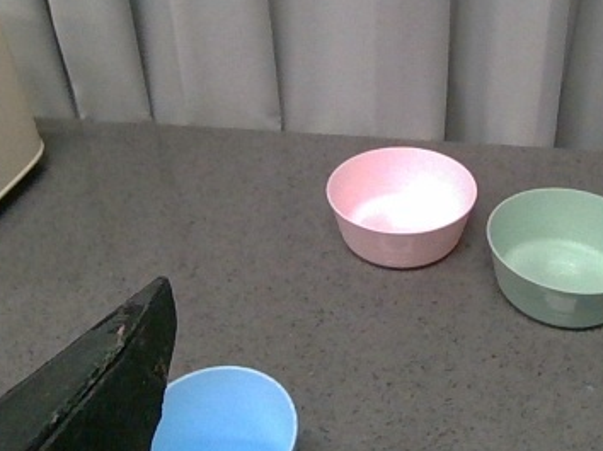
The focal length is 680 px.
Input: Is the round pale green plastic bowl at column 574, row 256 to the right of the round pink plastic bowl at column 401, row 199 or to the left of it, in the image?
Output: right
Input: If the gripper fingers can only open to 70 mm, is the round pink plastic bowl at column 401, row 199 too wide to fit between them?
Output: Yes
